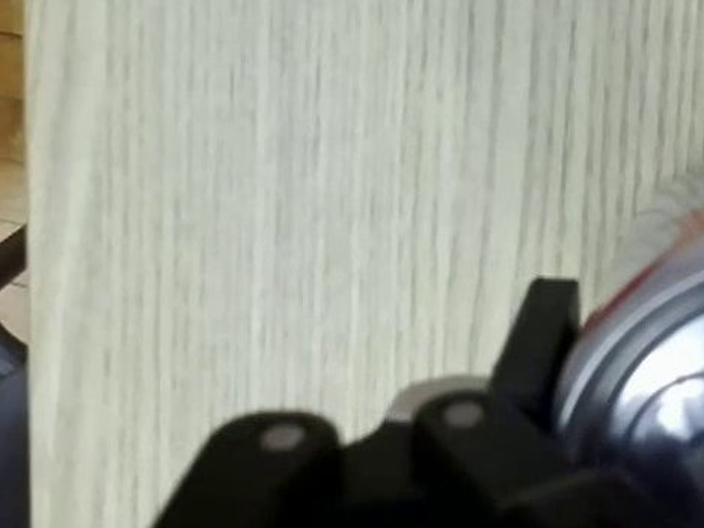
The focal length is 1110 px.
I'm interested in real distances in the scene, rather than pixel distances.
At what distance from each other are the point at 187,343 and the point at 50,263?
0.034 meters

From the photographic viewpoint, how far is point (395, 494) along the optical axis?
11.9 cm

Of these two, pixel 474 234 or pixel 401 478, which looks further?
pixel 474 234

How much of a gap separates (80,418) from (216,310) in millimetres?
40

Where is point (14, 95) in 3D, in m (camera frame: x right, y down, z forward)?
(-0.302, -0.155, 1.084)

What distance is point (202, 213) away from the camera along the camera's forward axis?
0.786 feet

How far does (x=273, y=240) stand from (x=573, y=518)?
148 millimetres

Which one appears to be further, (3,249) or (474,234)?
(3,249)

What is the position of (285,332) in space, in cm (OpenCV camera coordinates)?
(-1.3, 1.4, 24.0)

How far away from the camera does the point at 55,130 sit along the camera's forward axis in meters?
0.244

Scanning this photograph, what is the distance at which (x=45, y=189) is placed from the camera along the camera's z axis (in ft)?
0.812

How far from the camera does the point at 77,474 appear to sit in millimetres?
259

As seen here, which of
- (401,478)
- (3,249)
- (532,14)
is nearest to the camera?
(401,478)

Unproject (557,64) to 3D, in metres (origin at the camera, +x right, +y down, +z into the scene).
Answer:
(0.040, -0.040, 0.214)

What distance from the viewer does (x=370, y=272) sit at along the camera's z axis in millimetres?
233

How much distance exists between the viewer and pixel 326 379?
0.239 metres

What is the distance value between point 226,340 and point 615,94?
0.318ft

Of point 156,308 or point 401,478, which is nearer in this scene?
point 401,478

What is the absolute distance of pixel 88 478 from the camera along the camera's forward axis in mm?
258

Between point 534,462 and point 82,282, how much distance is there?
15.8 centimetres

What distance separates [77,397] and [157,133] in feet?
0.200

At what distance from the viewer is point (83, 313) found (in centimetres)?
25.1

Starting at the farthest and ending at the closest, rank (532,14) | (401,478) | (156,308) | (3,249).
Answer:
(3,249), (156,308), (532,14), (401,478)
